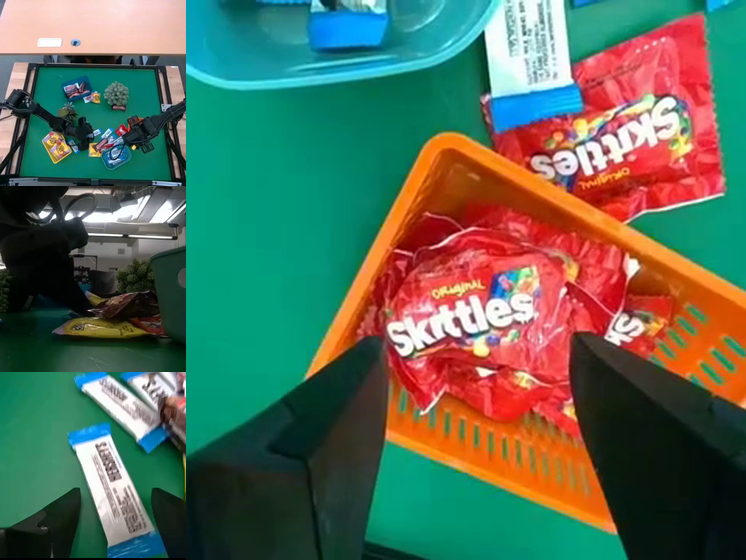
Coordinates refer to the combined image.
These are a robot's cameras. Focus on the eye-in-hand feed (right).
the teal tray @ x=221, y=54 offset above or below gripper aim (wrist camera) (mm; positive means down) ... -66
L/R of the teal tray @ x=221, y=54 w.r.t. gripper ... left
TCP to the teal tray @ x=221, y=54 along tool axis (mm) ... 76
